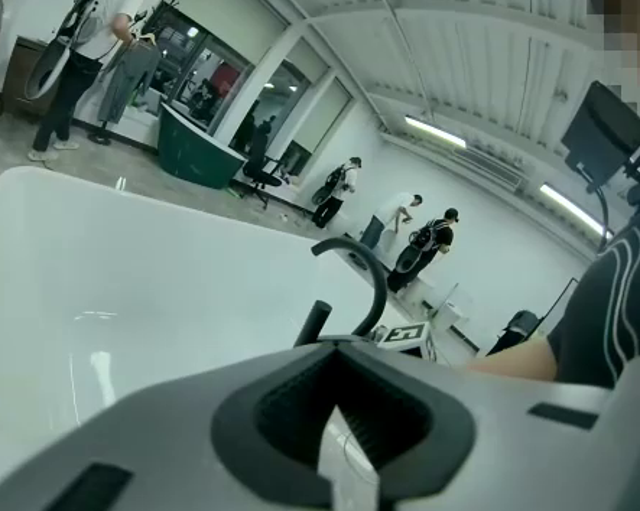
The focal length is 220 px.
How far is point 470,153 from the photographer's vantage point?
272.7 cm

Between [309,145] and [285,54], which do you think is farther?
[309,145]

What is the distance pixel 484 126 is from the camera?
78.30 inches

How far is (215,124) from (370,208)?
320.5cm

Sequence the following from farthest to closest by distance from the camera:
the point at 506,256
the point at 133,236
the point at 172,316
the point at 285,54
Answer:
the point at 506,256 → the point at 285,54 → the point at 172,316 → the point at 133,236

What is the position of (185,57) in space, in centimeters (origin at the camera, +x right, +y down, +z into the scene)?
(-161.3, -224.0, 172.1)

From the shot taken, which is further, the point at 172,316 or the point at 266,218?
the point at 266,218

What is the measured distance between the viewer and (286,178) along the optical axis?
363.4 cm

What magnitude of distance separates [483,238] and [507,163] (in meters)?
1.330

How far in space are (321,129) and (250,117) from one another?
4.217ft

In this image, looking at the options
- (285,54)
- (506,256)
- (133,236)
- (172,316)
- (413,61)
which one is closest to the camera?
(133,236)

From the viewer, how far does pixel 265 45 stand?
2060 millimetres

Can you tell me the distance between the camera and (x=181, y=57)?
169.5 cm

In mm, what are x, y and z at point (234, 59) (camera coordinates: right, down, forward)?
(-1138, -2451, 2066)

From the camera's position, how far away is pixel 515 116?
1.549 meters

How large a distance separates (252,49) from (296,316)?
313.8cm

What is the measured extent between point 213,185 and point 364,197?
3062 mm

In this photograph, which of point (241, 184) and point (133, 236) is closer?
point (133, 236)

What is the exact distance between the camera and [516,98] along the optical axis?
133.3 cm

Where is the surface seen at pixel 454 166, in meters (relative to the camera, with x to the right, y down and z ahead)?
(2.328, -1.526, 3.184)

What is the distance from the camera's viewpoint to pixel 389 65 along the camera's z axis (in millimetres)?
2203

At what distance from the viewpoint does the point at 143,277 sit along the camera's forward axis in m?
0.598

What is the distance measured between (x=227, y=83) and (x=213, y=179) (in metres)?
1.347
